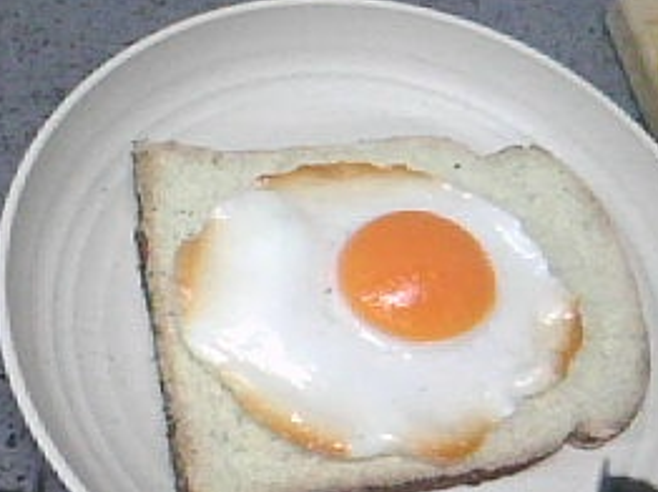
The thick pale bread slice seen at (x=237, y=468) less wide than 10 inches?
yes
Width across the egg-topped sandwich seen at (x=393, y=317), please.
approximately 13.3 centimeters
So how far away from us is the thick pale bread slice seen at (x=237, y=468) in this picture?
approximately 29.3 centimeters
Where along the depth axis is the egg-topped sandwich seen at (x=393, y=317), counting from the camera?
approximately 31.3 centimeters
